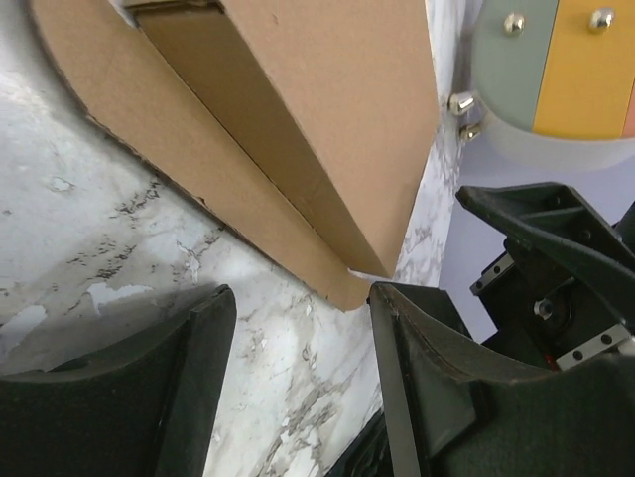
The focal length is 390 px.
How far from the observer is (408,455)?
0.307ft

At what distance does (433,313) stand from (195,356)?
0.225 metres

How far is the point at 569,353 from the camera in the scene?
24.6 centimetres

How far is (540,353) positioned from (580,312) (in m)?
0.037

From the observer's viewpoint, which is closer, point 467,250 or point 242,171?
point 242,171

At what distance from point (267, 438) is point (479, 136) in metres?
0.633

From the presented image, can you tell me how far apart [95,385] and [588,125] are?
476 mm

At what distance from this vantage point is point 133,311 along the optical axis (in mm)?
117

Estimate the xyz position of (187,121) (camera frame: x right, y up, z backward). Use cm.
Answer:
(-4.0, 3.6, -11.5)

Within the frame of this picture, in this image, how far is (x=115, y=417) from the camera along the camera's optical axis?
0.203 ft

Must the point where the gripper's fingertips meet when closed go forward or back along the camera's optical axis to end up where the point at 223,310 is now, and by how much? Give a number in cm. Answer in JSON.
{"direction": "back", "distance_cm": 1.9}

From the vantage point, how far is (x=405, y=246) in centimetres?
40.6

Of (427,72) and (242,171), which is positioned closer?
(242,171)

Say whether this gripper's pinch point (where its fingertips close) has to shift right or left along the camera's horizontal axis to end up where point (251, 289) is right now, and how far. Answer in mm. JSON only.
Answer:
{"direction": "left", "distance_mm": 23}

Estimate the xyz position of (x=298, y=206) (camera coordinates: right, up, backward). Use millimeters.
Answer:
(-11, 17, -178)

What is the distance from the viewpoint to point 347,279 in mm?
255

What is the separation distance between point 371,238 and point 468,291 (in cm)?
53.9

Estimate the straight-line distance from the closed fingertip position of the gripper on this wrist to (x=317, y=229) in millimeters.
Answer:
57

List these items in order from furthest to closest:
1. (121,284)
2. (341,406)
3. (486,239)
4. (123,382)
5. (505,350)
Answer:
(486,239)
(341,406)
(505,350)
(121,284)
(123,382)

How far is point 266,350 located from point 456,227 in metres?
0.564

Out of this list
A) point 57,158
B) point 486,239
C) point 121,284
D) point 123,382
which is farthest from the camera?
point 486,239

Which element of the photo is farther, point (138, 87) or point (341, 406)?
point (341, 406)

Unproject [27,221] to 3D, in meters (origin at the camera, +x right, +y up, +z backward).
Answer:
(-0.066, 0.005, -0.086)

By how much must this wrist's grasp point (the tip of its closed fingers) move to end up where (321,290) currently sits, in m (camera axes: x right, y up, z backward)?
(0.008, -0.008, -0.074)

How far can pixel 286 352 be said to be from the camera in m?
0.211

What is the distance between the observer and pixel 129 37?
96 millimetres

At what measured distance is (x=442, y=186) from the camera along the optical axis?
530 millimetres
